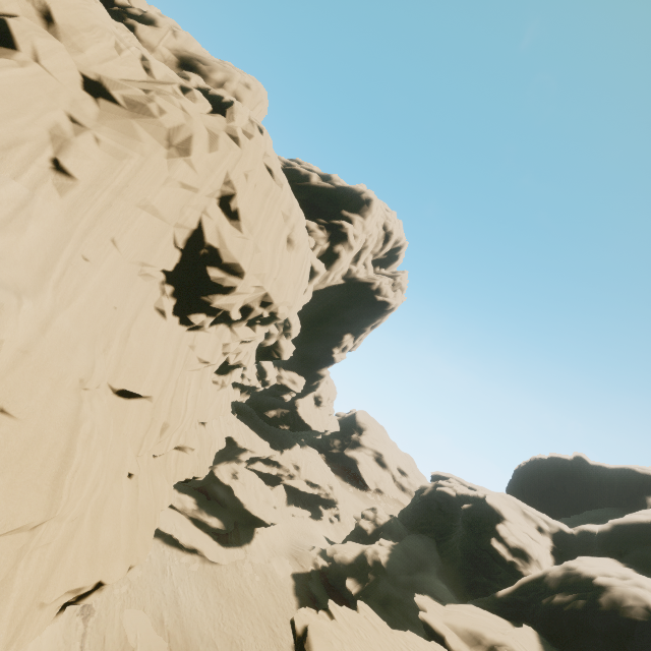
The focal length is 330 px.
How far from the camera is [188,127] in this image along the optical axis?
14.1m

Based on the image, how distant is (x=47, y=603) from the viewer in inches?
252

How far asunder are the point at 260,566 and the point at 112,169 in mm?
39368

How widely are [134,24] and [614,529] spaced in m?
60.2

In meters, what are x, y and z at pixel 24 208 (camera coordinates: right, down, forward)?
(-7.03, -2.75, 7.61)

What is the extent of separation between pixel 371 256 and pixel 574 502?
159 ft

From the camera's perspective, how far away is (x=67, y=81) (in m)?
11.6

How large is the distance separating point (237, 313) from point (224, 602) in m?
28.1

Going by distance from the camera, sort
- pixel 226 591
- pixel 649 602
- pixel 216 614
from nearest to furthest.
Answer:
pixel 649 602, pixel 216 614, pixel 226 591

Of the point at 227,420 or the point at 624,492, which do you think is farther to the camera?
the point at 624,492

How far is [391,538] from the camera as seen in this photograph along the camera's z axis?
135 ft

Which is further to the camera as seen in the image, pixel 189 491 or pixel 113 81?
pixel 189 491

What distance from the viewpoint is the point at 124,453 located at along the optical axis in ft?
35.1

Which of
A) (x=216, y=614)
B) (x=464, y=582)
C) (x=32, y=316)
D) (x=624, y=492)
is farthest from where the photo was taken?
(x=624, y=492)

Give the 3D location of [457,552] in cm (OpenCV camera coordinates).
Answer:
(1539, 2656, 3803)

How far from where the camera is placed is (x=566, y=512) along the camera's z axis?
163 ft

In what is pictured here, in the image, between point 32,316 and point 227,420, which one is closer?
point 32,316

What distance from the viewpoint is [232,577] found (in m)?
31.6

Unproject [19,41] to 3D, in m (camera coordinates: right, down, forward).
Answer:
(-10.13, -9.42, 10.79)

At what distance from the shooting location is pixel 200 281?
1546 cm

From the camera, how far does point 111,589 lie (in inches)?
987

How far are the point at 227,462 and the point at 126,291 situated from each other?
34.8m

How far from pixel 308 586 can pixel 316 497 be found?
2233 centimetres
